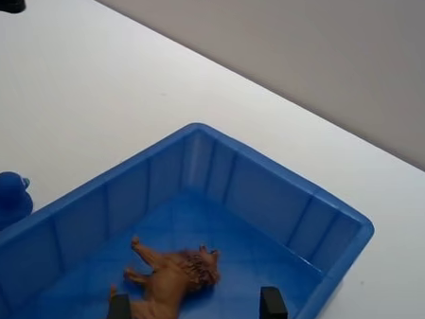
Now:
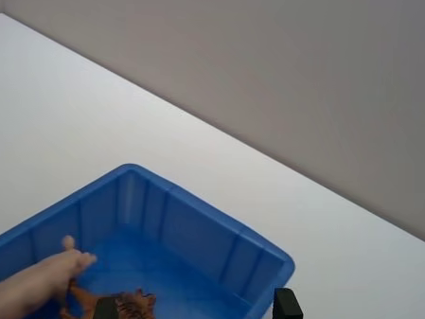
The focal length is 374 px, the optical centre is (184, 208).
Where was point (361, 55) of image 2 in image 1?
out of view
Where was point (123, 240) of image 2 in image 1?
[187, 201]
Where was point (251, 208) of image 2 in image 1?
[315, 174]
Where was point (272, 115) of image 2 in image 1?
[338, 77]
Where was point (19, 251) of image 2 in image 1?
[93, 205]
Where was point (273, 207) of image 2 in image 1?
[338, 173]
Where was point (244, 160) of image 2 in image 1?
[306, 125]
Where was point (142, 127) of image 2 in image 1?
[200, 90]
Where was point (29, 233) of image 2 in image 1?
[104, 188]
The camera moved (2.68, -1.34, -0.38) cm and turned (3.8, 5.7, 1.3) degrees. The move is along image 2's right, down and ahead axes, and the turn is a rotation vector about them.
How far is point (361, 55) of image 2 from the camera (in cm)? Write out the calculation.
Same point in image 1: out of view, so can't triangulate
Estimated depth ~ 41.6 cm
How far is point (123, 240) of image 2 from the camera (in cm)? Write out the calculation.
Same point in image 1: (187, 201)
Lens distortion: small
With the camera's turn undone = (187, 201) rotated by (-3.8, -5.7, -1.3) degrees = (150, 226)
Disparity in x = 150 - 123 = 27 px
Pixels from centre = 150 - 184 = -34 px
Depth = (focal length * move right - pixels from centre * move ahead) / disparity = (374 * 2.68 - (-34) * (-0.38)) / 27 = (1002.32 - 12.92) / 27 = 989.4 / 27 = 36.6 cm
